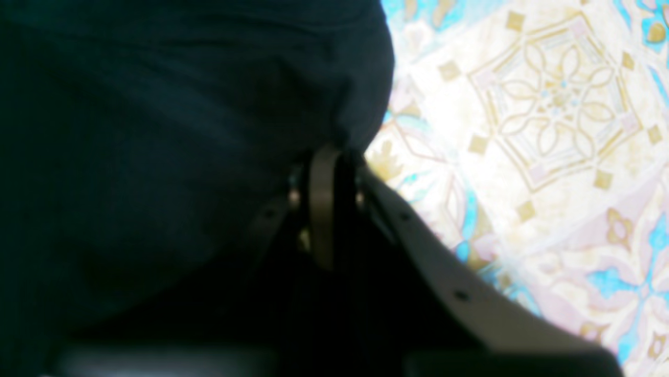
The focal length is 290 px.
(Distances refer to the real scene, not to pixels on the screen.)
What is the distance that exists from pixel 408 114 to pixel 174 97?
97 millimetres

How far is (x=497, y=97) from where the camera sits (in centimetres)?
12.4

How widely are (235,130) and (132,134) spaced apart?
0.04 m

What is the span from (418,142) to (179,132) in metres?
0.10

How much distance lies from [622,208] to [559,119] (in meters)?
0.05

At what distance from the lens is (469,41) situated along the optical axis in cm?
12.5

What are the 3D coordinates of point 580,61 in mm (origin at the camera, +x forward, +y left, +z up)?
(125, -109, 57)

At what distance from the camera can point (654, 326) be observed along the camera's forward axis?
0.401 ft

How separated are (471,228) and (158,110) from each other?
13.7 centimetres

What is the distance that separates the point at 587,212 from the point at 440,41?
0.321ft

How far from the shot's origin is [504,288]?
12.2cm

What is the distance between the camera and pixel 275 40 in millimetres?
116

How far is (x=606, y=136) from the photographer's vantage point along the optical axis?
0.408 ft

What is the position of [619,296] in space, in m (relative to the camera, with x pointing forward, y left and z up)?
(0.122, -0.123, -0.047)

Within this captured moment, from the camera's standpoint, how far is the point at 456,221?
122 mm

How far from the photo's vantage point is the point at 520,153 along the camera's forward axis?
123 millimetres

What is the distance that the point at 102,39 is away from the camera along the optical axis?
115 millimetres

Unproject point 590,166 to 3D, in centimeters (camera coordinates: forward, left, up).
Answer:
(12.4, -11.2, 1.0)
